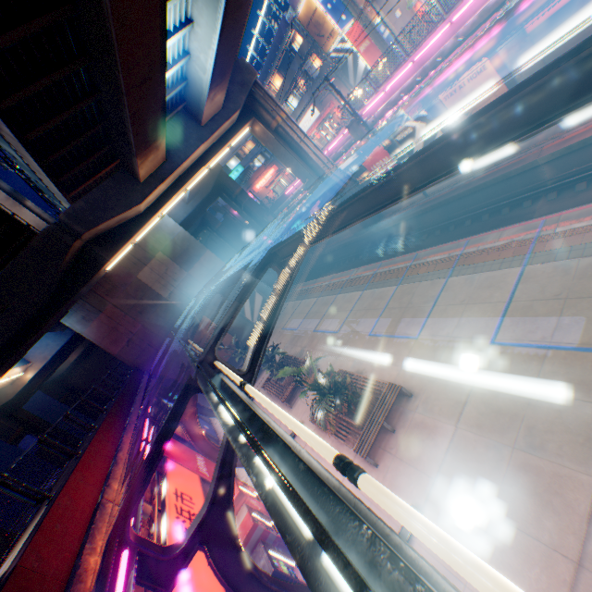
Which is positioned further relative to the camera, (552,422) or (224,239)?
(224,239)

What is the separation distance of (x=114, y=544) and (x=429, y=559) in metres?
6.63

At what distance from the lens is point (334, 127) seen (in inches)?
1602

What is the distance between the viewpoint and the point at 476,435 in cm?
775

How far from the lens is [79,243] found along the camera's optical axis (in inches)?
637

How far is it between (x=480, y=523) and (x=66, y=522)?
28.9 ft

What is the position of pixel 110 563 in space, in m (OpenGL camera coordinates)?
(-2.78, -4.01, -4.43)

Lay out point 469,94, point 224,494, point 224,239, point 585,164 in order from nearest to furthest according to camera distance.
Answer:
point 224,494 → point 585,164 → point 469,94 → point 224,239

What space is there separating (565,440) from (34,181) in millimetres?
24352

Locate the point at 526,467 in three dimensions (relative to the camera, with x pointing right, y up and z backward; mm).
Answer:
(5080, -3777, -6516)

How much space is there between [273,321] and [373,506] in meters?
6.64

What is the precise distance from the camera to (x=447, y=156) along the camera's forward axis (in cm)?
262

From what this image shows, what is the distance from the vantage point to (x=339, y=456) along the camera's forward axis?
5.50ft

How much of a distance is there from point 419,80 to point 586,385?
51.6ft

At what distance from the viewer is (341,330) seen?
17109 millimetres

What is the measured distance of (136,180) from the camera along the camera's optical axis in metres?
17.1

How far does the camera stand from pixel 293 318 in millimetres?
24969

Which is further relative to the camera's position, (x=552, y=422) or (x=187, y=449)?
(x=187, y=449)

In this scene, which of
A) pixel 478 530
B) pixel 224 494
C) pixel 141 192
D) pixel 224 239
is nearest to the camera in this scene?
pixel 224 494

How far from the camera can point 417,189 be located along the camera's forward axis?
3.03 m

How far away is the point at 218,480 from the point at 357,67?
3784cm

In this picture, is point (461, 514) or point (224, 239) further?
point (224, 239)

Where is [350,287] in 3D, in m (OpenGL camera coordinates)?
(3.72, 0.60, -20.34)
